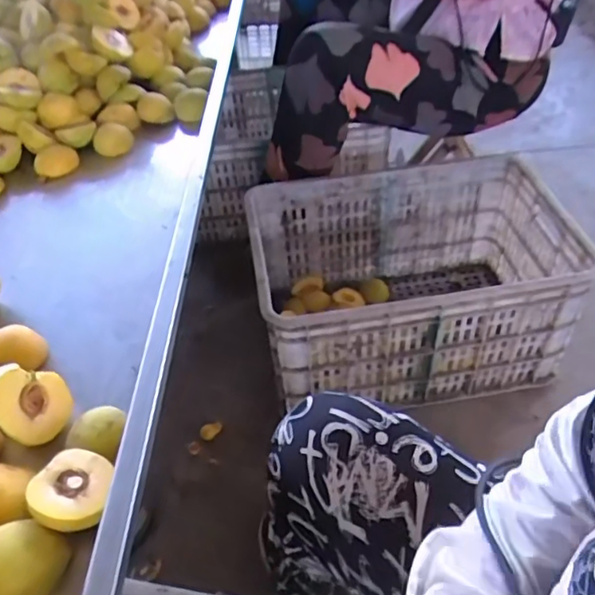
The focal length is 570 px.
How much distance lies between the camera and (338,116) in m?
1.102

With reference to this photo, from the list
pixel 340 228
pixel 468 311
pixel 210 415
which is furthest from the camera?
pixel 340 228

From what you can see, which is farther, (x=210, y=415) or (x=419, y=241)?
(x=419, y=241)

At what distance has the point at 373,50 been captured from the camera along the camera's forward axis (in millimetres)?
1039

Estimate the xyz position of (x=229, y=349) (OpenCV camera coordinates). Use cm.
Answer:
(-13.2, 10.1, 110.8)

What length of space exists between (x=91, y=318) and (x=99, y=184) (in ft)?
0.978

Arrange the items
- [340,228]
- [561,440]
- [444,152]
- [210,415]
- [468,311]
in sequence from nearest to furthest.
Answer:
[561,440]
[468,311]
[210,415]
[340,228]
[444,152]

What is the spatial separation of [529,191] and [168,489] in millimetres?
824

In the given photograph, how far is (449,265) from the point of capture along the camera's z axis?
1.269 metres

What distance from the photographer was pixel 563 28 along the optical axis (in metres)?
1.210

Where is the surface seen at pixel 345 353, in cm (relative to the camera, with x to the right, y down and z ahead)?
(7.5, 8.7, 87.7)

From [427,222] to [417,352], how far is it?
0.382 metres

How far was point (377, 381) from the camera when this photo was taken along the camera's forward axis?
94.2 centimetres

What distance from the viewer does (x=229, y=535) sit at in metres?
0.869

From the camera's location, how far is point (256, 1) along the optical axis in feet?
5.969

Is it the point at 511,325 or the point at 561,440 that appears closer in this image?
the point at 561,440

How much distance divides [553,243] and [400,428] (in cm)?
66.1

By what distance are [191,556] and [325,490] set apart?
488 millimetres

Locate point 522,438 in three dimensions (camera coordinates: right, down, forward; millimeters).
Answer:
(365, 228, 914)

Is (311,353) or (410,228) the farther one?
(410,228)

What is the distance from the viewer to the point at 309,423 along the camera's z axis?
46.8 centimetres

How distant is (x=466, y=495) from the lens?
0.438m

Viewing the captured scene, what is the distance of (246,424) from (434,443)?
586mm
